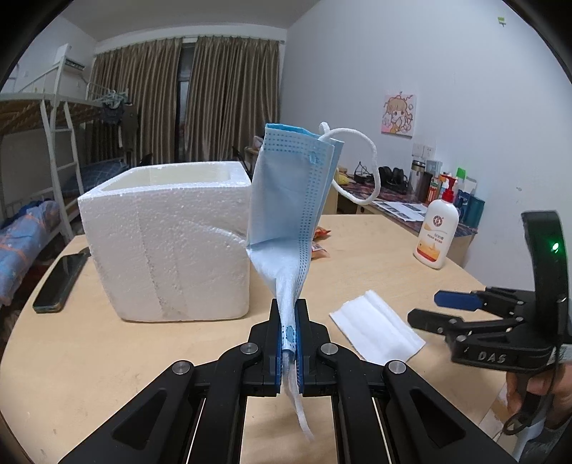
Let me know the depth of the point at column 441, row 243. 0.38 m
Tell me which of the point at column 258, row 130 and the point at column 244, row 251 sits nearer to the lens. the point at column 244, row 251
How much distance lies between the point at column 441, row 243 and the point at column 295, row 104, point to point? 2.96 m
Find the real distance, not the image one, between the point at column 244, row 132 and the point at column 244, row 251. 3.54 m
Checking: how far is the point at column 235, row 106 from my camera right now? 2.89 m
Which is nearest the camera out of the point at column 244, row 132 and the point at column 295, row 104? the point at column 295, row 104
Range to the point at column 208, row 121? 2.81 m
